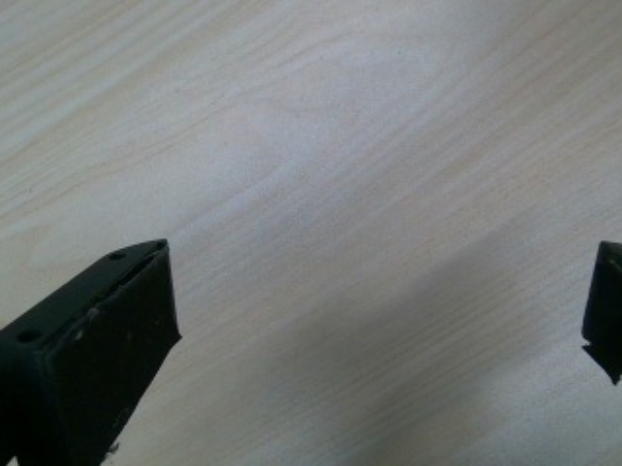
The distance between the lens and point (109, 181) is 154 millimetres.
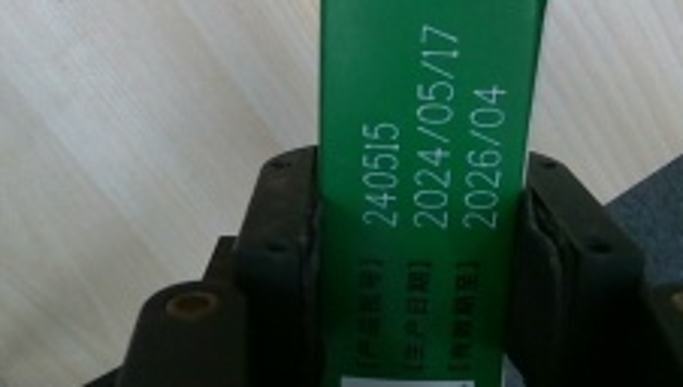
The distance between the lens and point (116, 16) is 283 millimetres.
